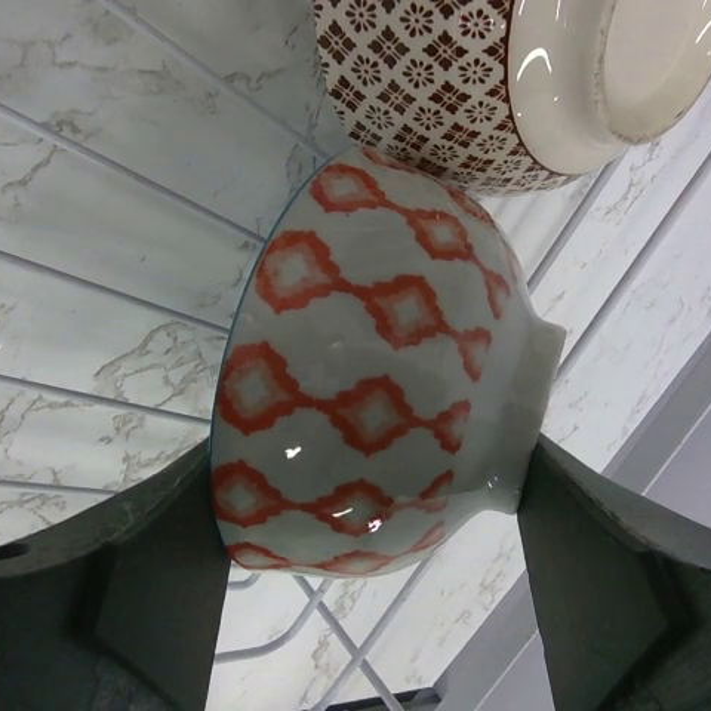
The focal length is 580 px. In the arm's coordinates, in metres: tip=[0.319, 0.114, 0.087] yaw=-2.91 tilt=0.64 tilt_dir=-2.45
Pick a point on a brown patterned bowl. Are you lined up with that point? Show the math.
Brown patterned bowl: at (507, 97)
Spot straight below the gripper: (376, 437)
Error right in the picture ≈ 0.038 m
Error up in the picture ≈ 0.077 m
Picture right, in the arm's axes = (cos(yaw), sin(yaw)) = (cos(-2.91), sin(-2.91)) = (-0.973, -0.230)
Picture up, in the arm's axes = (-sin(yaw), cos(yaw)) = (0.230, -0.973)
Move = error right × picture right + error up × picture up = 0.038 × (-0.973, -0.230) + 0.077 × (0.230, -0.973) = (-0.019, -0.084) m
Target = tip + move = (0.319, 0.114) + (-0.019, -0.084) = (0.300, 0.030) m
Length of the move = √((-0.019)² + (-0.084)²) = 0.086 m
Lined up (within 0.02 m)? 0.086 ≥ 0.02, so no
